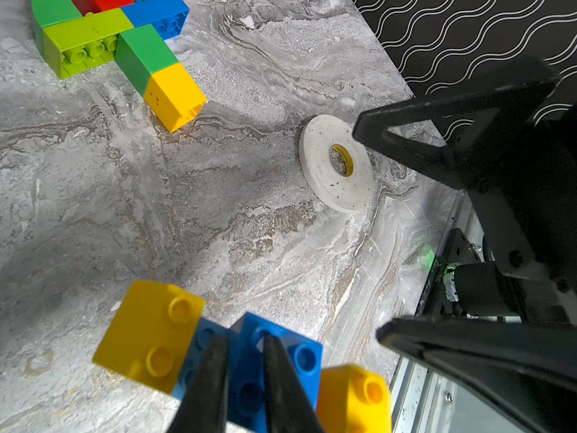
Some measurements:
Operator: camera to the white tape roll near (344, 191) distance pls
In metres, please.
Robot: about 0.344 metres
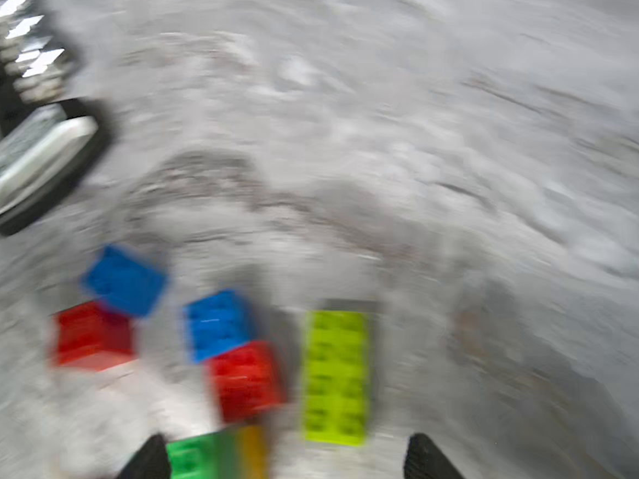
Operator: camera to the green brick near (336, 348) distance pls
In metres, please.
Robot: about 0.203 metres
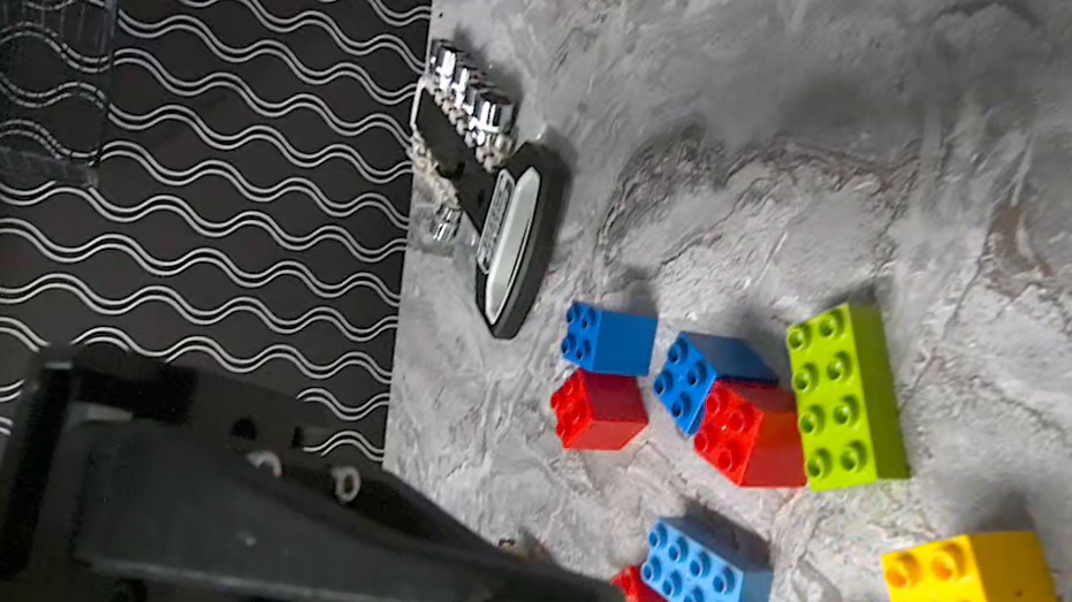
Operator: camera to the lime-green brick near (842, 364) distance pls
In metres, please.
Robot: about 0.294 metres
